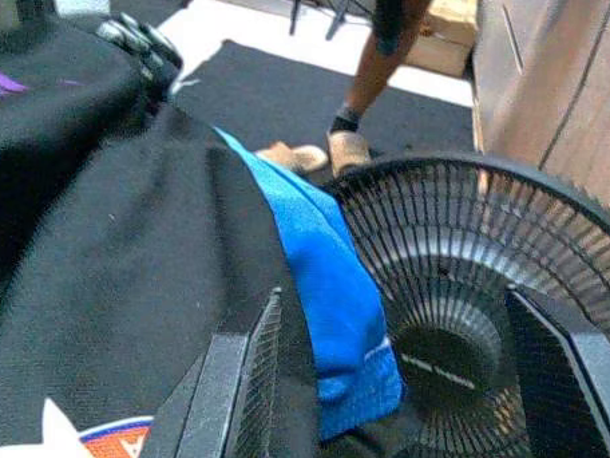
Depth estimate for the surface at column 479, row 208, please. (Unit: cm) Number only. 35.8
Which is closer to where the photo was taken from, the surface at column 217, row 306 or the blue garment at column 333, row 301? surface at column 217, row 306
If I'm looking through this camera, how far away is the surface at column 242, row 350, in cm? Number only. 8.7
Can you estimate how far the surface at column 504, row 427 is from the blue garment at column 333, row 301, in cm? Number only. 26.6
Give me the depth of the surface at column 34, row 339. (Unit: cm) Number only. 12.4
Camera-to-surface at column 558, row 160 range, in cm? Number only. 87.7
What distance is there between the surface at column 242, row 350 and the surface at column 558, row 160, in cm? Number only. 90.9
